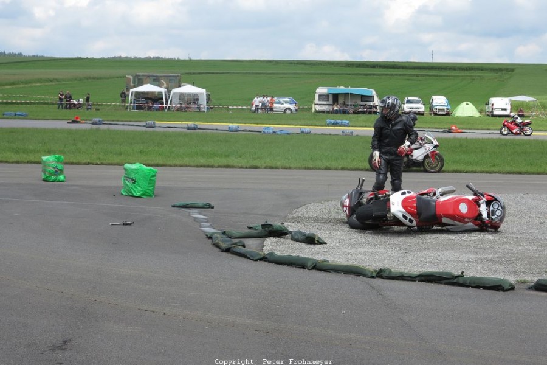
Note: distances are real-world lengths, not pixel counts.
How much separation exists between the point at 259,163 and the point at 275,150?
341 centimetres

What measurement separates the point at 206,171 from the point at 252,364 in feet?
48.6

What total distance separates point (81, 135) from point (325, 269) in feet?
74.2

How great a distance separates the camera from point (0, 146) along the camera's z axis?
81.7ft

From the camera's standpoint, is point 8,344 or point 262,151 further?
point 262,151

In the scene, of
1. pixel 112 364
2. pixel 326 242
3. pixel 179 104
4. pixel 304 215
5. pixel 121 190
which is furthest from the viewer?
pixel 179 104

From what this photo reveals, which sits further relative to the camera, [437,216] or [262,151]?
[262,151]

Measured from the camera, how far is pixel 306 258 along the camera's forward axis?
8.02 metres

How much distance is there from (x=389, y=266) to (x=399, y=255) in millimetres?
722

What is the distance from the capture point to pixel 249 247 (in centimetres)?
927

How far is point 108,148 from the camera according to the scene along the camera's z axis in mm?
24719

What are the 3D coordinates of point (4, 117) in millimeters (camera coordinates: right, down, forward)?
(-17202, -4140, 43156)

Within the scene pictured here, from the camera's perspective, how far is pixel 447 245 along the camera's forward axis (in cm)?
959

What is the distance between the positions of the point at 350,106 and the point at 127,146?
30979 mm

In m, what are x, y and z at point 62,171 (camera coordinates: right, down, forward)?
(-5.16, -0.26, 16.48)

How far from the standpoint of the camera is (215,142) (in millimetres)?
27156

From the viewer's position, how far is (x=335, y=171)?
20094 mm

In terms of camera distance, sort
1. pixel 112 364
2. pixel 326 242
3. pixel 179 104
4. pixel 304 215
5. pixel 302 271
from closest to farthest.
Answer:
pixel 112 364, pixel 302 271, pixel 326 242, pixel 304 215, pixel 179 104

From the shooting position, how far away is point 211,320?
588 centimetres

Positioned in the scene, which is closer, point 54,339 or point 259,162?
point 54,339

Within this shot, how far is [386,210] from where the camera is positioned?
408 inches

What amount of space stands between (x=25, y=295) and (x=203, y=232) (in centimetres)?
395

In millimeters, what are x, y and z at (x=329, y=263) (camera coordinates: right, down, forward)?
(654, 946, 7930)
